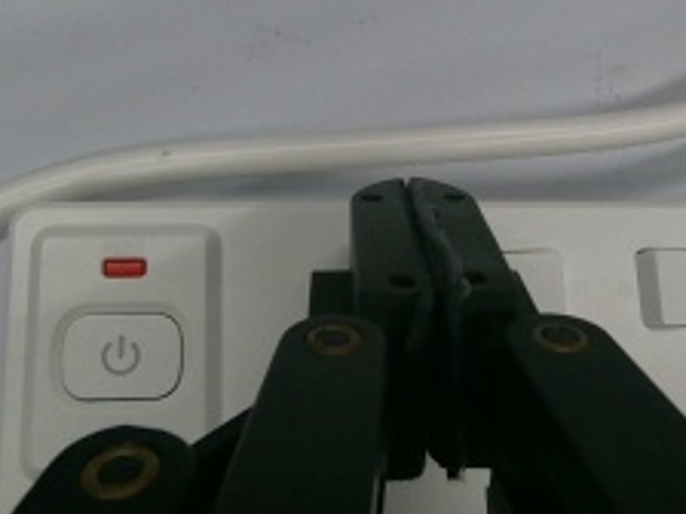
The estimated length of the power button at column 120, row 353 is 0.02 meters.
